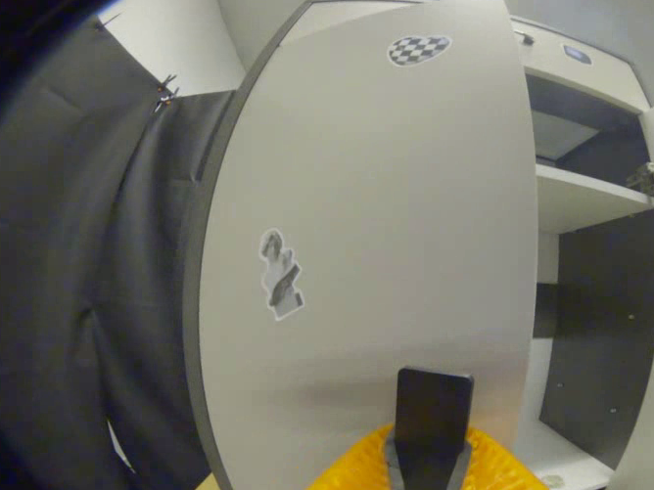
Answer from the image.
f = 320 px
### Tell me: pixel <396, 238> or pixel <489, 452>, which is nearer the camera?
Pixel <489, 452> is closest.

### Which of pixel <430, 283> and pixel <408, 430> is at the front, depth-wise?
Closer: pixel <408, 430>

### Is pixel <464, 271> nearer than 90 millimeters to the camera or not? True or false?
False.

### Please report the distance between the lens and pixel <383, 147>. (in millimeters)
Approximately 144 millimeters.

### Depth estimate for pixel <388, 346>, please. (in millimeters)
Roughly 128 millimeters.

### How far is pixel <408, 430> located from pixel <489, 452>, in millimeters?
About 31 millimeters apart.

